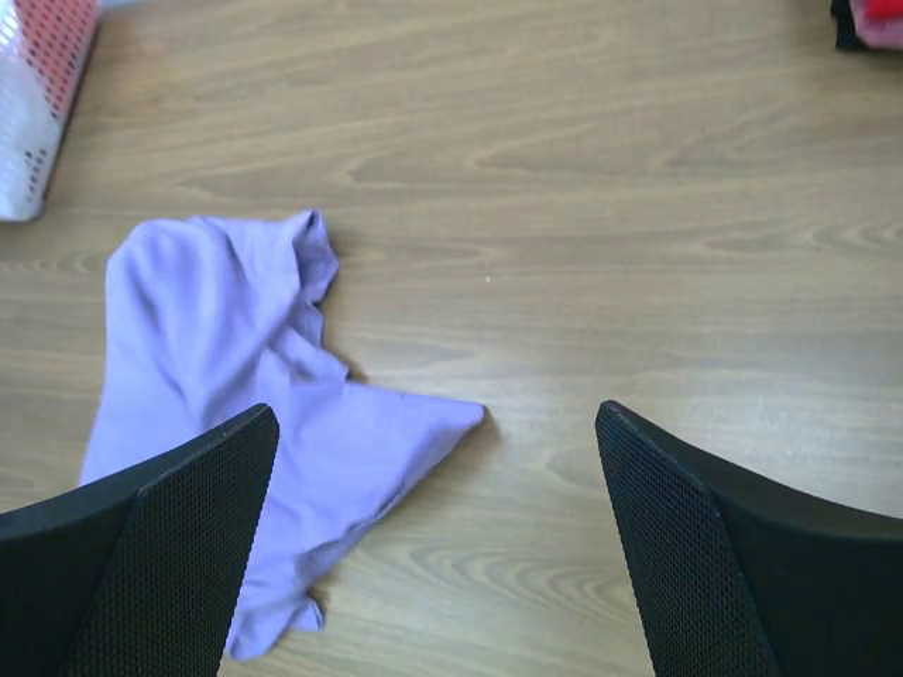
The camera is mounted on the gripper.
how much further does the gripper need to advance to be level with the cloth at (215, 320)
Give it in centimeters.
20.2 centimeters
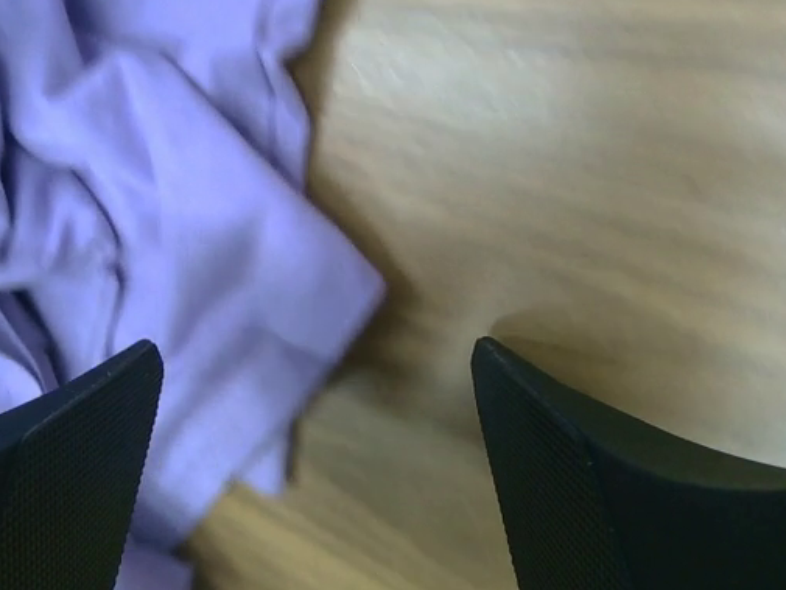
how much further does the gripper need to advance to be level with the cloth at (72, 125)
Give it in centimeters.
5.4 centimeters
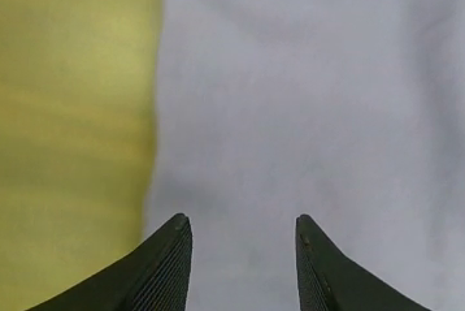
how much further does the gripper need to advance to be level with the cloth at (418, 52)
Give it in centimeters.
9.1 centimeters
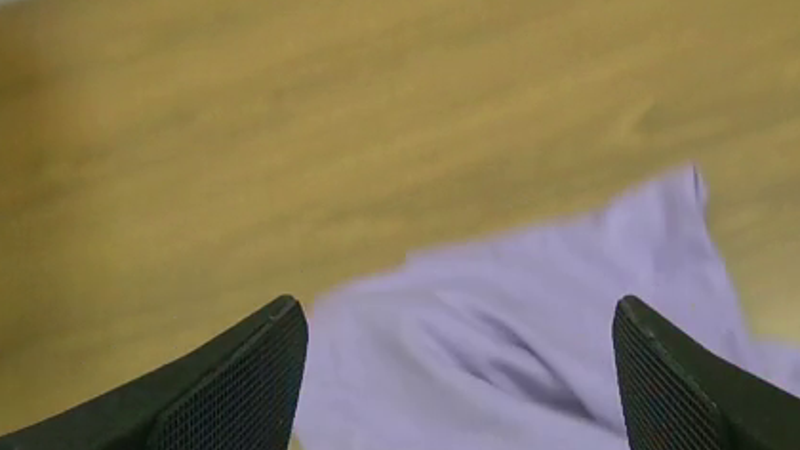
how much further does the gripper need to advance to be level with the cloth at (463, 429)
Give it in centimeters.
7.2 centimeters
